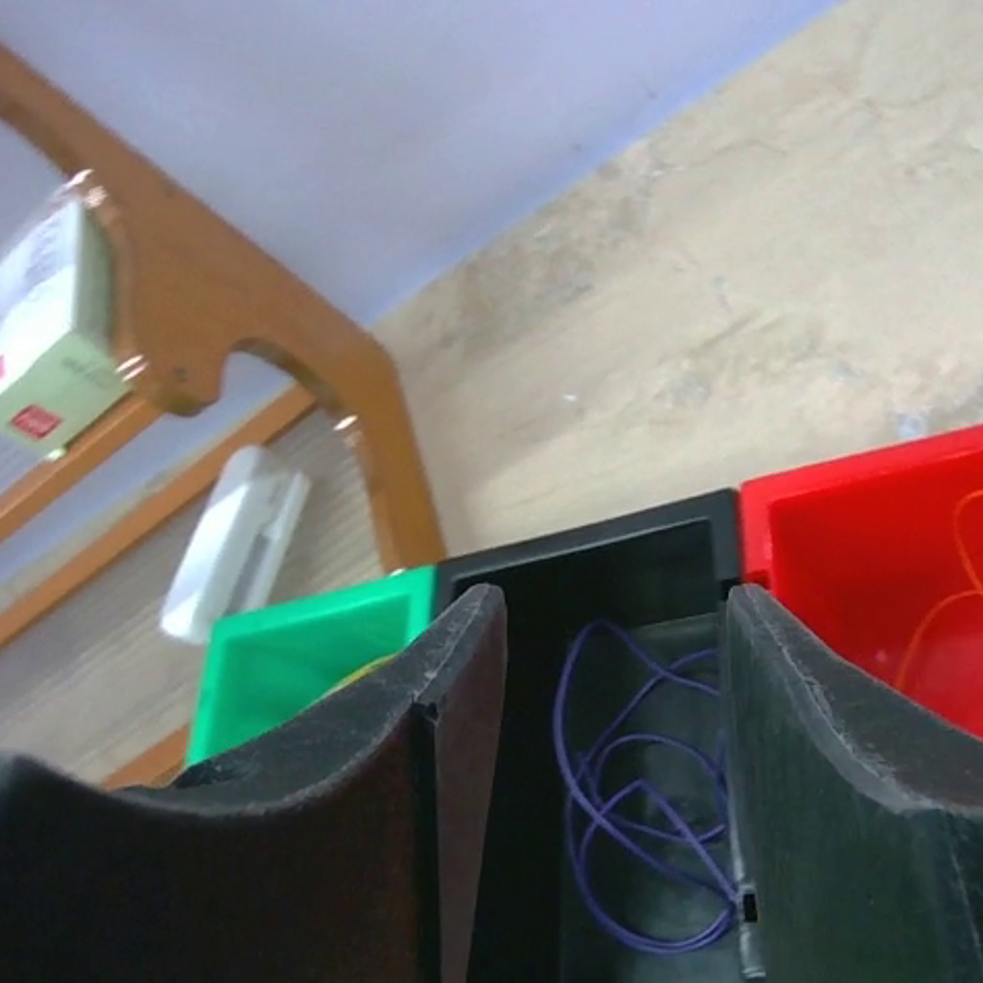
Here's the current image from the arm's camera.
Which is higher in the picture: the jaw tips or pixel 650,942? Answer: the jaw tips
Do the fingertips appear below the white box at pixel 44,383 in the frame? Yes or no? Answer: yes
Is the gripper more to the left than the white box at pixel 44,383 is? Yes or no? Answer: no
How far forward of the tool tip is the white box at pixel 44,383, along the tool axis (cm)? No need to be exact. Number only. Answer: 16
